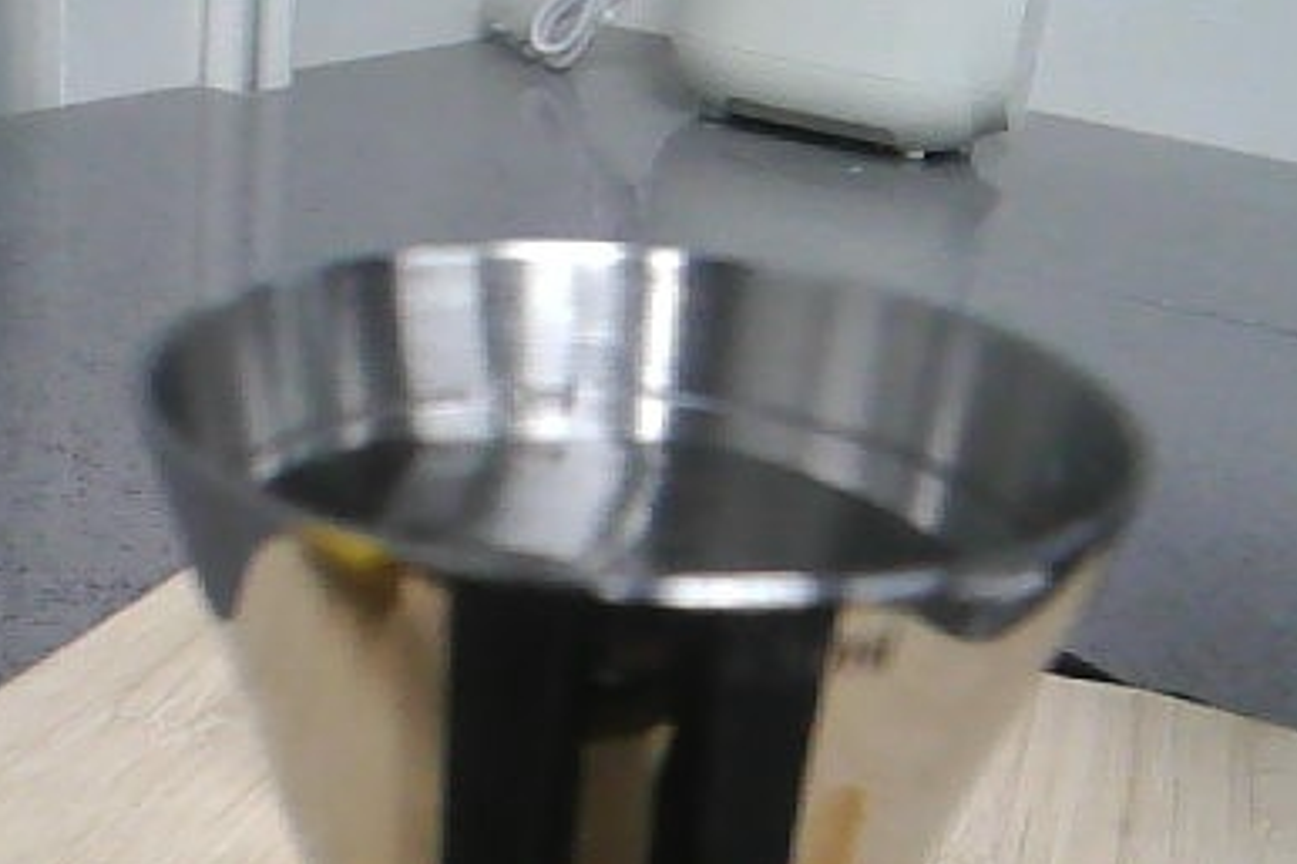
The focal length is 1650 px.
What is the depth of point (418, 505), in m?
0.103
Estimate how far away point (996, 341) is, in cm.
9.9
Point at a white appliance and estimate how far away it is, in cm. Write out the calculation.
Location: (895, 45)
Edges: (677, 48), (1033, 48)
Apparent size = 1033 - 677 = 356 px
True size ≈ 20.5 cm
Depth = focal length · true size / apparent size = 1650 · 20.5 / 356 = 95.0 cm
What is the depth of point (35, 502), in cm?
38.1
